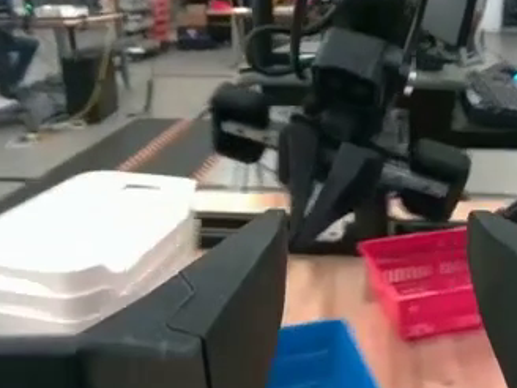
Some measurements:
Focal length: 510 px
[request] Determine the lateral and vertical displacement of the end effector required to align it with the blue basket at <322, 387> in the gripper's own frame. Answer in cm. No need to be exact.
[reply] 2 centimetres to the left and 26 centimetres down
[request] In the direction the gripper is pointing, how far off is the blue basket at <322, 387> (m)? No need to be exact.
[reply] approx. 0.21 metres
